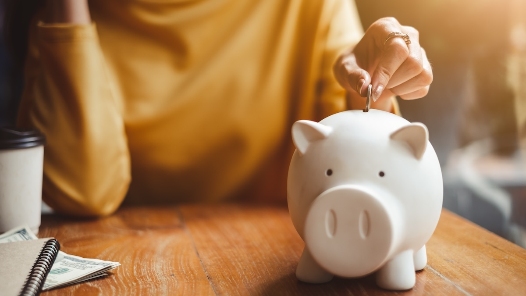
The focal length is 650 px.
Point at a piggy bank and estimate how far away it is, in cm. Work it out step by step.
Location: (363, 197)
Opposite edges: (357, 110), (380, 286)
Apparent size = √((380 − 357)² + (286 − 110)²) = 177 px
Real size ≈ 15.6 cm
Distance = focal length × real size ÷ apparent size = 650 × 15.6 ÷ 177 = 57.3 cm
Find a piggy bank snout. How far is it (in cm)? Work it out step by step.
Location: (349, 230)
Opposite edges: (325, 190), (371, 272)
Apparent size = √((371 − 325)² + (272 − 190)²) = 94 px
Real size ≈ 8.0 cm
Distance = focal length × real size ÷ apparent size = 650 × 8.0 ÷ 94 = 55.3 cm
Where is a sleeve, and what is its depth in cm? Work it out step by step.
Location: (75, 120)
Opposite edges: (56, 24), (95, 215)
Apparent size = √((95 − 56)² + (215 − 24)²) = 195 px
Real size ≈ 25.5 cm
Distance = focal length × real size ÷ apparent size = 650 × 25.5 ÷ 195 = 85.0 cm
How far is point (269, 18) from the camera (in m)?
1.005
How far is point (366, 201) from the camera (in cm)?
55.1
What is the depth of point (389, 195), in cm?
56.4
